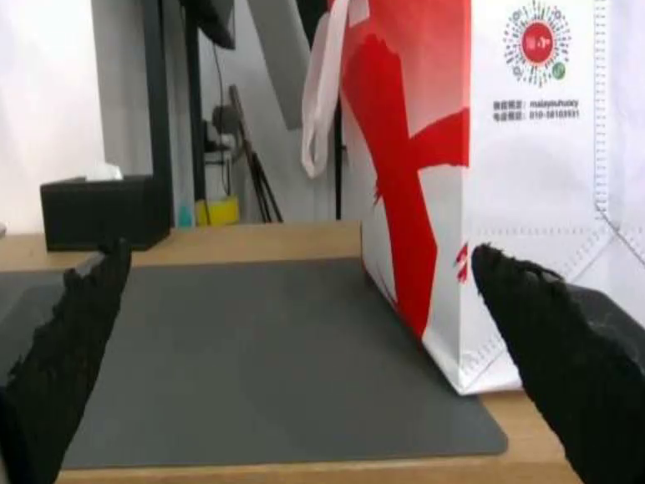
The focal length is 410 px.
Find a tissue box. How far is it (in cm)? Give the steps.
Pixel: (88, 214)
Edges: (43, 213), (170, 213)
Apparent size = 170 - 43 = 127 px
True size ≈ 22.3 cm
Distance = focal length · true size / apparent size = 410 · 22.3 / 127 = 72.0 cm
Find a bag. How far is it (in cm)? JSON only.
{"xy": [475, 70], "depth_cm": 28.0}
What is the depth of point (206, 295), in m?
0.518
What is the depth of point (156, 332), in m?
0.431
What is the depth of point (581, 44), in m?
0.275
